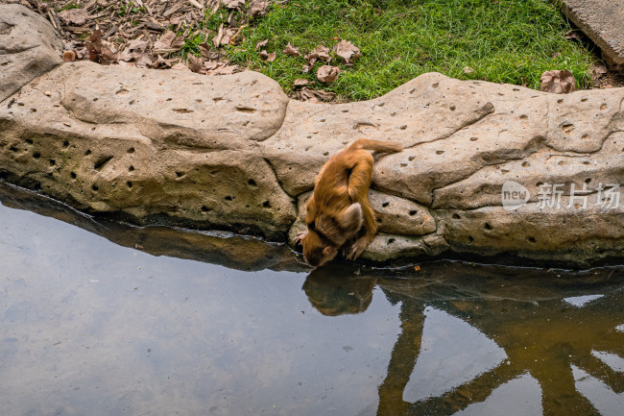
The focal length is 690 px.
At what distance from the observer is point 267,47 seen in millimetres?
6678

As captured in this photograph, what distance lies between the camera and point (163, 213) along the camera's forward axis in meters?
5.28

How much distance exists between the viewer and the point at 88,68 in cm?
567

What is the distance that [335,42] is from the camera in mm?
6606

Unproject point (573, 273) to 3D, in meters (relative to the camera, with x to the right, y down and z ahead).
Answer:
(1.75, 0.44, 4.61)

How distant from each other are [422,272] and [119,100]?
2617 millimetres

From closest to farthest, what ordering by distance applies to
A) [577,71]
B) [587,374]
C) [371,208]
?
[587,374], [371,208], [577,71]

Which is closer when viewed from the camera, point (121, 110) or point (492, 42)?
point (121, 110)

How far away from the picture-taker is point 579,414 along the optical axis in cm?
375

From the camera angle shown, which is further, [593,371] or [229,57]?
[229,57]

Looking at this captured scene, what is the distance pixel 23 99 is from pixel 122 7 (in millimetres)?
2135

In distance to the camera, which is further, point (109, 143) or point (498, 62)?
point (498, 62)

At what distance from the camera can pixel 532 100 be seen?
4.94 m

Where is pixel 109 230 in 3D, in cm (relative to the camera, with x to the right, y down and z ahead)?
(-153, 17, 530)

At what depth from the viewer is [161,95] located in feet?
17.5

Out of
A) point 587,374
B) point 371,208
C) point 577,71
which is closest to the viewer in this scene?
point 587,374

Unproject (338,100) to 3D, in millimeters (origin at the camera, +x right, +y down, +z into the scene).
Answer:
(233, -947, 6101)

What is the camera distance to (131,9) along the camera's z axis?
7.19 metres

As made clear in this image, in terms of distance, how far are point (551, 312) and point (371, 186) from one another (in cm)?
144

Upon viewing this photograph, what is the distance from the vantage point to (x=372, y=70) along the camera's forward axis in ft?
20.6

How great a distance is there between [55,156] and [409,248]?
278 centimetres

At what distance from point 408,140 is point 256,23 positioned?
2810mm

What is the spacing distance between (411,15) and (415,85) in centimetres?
187
